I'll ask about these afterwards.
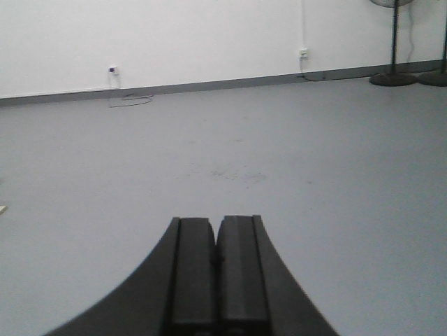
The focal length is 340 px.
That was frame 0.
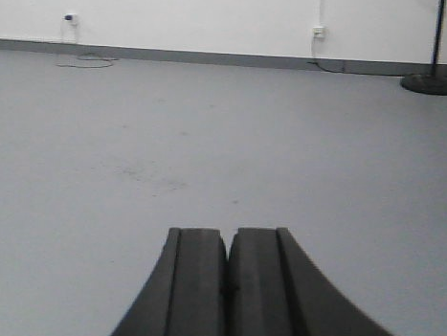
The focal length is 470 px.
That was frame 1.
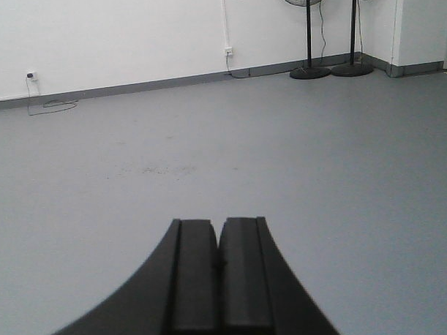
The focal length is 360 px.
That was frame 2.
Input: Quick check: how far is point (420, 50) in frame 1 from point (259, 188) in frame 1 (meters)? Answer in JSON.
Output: {"value_m": 1.91}
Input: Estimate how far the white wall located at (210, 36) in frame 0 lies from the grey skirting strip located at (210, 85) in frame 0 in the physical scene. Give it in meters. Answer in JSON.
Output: {"value_m": 0.48}
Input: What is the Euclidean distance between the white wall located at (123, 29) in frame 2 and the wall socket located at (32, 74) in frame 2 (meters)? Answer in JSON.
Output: {"value_m": 0.99}
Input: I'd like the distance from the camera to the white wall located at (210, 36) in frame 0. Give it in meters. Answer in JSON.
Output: {"value_m": 3.33}
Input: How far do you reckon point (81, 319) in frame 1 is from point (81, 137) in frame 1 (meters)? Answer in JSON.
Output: {"value_m": 1.26}
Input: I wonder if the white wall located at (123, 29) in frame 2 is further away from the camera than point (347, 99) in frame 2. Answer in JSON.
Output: {"value": true}
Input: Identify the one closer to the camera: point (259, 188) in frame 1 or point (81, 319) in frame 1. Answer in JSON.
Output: {"value": "point (81, 319) in frame 1"}
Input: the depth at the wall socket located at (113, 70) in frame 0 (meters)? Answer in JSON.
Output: {"value_m": 3.56}
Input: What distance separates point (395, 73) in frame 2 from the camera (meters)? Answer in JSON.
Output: {"value_m": 3.03}
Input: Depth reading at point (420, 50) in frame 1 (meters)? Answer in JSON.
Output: {"value_m": 3.17}
